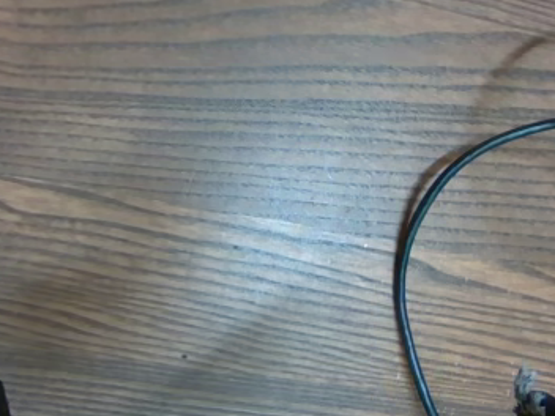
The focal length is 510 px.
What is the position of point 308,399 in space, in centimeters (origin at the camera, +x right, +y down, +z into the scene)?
(1.4, 9.0, 23.7)

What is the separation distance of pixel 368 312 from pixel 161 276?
0.099m

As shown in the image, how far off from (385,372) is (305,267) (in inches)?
2.54

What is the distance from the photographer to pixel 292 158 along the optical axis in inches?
9.70

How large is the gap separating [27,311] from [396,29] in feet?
0.723

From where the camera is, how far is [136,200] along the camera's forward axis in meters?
0.233

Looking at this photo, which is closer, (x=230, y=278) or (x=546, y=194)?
(x=230, y=278)

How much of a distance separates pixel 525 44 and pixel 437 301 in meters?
0.143

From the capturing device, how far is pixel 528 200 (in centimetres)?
26.5

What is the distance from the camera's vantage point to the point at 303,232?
0.800ft

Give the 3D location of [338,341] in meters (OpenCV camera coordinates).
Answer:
(0.029, 0.063, 0.242)

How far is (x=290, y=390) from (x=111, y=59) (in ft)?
0.572

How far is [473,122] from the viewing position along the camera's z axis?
26.4 cm

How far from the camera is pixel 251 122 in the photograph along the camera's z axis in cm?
24.5

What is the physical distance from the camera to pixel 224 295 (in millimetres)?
235

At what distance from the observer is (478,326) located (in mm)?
254

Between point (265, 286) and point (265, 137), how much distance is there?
70 mm

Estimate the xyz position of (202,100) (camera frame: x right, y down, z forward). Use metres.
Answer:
(-0.035, -0.050, 0.242)

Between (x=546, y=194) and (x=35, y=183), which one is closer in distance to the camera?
(x=35, y=183)

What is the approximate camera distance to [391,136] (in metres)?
0.256

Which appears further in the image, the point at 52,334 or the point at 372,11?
the point at 372,11
